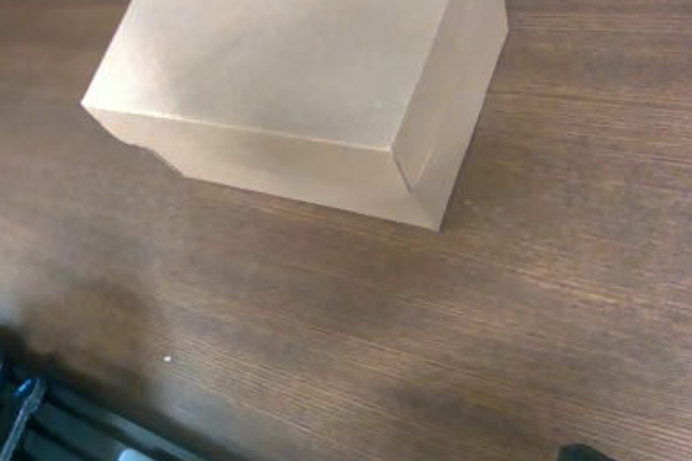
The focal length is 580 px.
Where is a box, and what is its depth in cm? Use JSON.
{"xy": [305, 52], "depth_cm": 27.0}
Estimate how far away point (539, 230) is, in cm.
29.8
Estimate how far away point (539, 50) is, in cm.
33.1
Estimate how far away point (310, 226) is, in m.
0.359
